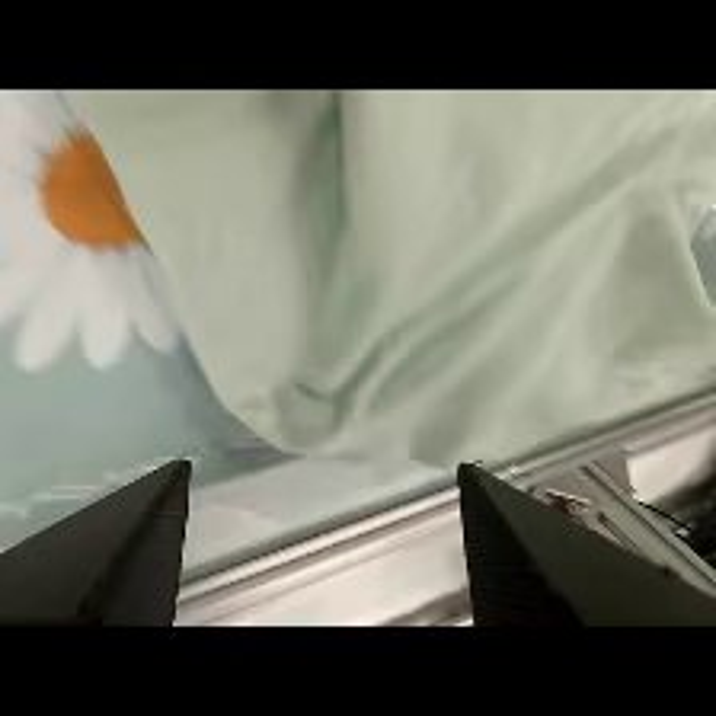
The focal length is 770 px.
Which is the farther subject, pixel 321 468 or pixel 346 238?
pixel 321 468

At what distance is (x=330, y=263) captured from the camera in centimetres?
26.0

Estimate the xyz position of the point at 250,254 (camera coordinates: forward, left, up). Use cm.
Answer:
(24.0, 2.6, 3.6)

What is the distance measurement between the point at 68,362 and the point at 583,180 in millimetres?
207

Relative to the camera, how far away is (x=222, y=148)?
213 millimetres

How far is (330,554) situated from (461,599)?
15.8cm

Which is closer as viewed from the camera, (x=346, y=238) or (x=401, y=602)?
(x=346, y=238)

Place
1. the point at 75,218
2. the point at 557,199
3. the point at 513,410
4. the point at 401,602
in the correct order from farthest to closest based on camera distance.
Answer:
the point at 401,602
the point at 513,410
the point at 557,199
the point at 75,218

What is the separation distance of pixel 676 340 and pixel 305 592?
0.738 ft

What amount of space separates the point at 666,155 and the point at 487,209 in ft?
0.32

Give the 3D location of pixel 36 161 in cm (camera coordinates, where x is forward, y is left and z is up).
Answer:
(18.9, 7.3, 5.2)

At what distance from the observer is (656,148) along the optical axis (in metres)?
0.32

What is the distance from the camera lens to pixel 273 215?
0.24 metres

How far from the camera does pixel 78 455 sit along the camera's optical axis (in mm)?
251

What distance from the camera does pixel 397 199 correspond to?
25.5 cm

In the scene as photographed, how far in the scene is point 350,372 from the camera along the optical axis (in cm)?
29.0

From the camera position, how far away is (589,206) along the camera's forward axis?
1.033 feet

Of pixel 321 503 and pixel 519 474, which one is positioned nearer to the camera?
pixel 321 503

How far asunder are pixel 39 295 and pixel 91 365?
0.03 metres

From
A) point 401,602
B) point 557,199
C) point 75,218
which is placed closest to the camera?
point 75,218

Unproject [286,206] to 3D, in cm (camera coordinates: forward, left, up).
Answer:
(23.6, 1.5, 5.1)

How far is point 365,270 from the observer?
0.873ft

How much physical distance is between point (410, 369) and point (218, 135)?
0.13m
